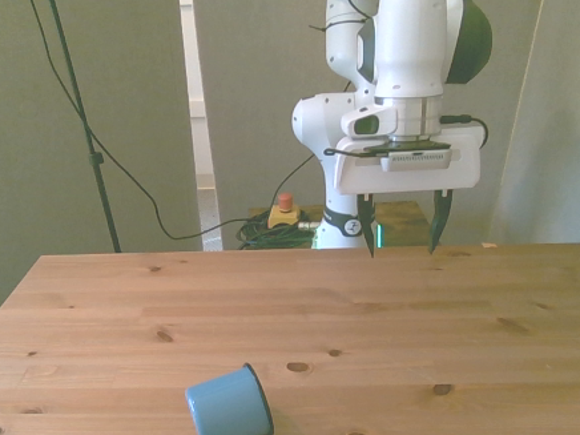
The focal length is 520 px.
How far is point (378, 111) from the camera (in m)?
0.667
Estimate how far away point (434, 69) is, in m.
0.631
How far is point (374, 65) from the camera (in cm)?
68.2
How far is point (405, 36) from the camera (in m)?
0.611
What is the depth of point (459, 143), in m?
0.685
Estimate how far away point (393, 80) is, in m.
0.642
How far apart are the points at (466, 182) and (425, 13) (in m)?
0.221
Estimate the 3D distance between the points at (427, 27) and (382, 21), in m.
0.055
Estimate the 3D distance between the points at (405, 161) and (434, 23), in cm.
16.7
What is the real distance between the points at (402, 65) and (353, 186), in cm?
16.1
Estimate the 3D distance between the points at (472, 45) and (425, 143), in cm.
14.5
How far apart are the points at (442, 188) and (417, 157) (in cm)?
5.7
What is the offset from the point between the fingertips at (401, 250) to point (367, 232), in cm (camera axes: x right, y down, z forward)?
-5.3, -2.5, -2.4
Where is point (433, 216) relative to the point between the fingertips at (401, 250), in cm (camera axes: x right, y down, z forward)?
3.7, -4.6, -3.3
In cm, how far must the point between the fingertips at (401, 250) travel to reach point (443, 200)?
9.4
